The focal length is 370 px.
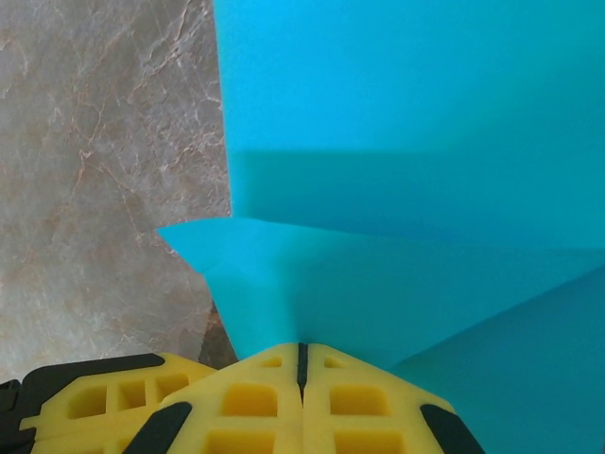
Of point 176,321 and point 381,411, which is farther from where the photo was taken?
point 176,321

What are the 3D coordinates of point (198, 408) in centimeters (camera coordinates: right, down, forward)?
(-1.8, 3.1, 6.2)

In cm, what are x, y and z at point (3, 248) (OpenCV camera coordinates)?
(-24.2, 1.9, 29.2)

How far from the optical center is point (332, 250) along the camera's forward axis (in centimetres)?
7.8

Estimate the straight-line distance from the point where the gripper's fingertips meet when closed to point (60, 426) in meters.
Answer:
0.070

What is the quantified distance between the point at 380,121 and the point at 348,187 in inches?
0.56

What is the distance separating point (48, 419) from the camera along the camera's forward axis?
0.329 feet

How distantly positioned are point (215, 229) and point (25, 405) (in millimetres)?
73

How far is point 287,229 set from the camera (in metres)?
0.083

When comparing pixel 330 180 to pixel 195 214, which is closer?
pixel 330 180

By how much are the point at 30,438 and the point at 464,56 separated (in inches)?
5.27

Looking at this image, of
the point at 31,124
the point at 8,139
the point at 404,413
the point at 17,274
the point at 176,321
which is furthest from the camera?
the point at 17,274

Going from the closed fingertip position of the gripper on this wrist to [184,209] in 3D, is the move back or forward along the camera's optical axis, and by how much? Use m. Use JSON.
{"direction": "forward", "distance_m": 0.038}

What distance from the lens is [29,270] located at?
0.262 m

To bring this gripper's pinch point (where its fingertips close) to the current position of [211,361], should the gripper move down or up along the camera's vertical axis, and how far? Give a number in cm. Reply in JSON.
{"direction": "down", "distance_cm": 1.8}

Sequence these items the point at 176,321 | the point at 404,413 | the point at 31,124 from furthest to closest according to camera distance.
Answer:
the point at 31,124 → the point at 176,321 → the point at 404,413

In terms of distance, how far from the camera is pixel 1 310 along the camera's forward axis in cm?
34.1

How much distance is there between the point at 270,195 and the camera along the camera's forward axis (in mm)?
87

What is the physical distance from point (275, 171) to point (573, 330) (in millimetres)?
66

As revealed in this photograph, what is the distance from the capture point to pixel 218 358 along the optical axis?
0.138m

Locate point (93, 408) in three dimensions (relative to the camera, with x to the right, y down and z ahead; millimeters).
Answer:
(-66, 57, 114)

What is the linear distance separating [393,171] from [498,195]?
1.8 centimetres

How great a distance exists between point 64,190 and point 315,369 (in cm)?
18.0

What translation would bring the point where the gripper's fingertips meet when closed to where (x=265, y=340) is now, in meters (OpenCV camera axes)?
(-0.012, -0.003, 0.008)

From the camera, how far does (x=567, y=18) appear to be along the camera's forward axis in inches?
2.23

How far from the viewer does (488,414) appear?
73 mm

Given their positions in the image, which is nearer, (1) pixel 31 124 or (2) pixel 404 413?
(2) pixel 404 413
